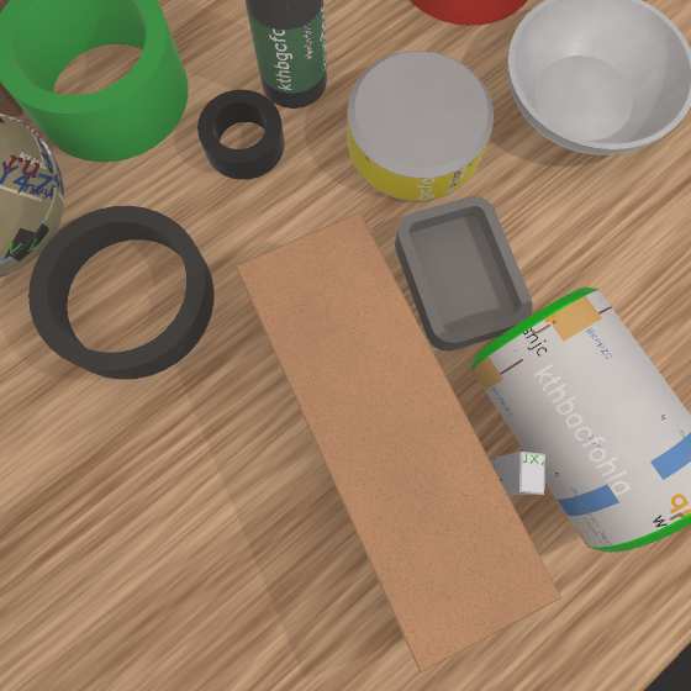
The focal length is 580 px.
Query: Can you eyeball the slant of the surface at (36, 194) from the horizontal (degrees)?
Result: 0
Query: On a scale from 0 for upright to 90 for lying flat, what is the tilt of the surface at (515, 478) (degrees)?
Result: 1
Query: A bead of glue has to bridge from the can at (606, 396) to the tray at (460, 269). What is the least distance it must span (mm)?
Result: 4
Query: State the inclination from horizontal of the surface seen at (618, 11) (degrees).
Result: 67
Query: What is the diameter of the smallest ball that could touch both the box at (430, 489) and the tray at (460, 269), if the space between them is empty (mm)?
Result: 15
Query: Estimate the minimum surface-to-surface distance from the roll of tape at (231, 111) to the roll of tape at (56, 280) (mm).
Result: 47
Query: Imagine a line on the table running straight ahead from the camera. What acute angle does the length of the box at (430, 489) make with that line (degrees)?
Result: 26
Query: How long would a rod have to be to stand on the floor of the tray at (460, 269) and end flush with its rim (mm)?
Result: 13
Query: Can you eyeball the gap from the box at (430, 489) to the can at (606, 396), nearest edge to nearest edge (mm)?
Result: 20
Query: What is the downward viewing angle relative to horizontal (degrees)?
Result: 76
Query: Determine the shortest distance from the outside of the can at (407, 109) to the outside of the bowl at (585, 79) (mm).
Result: 15
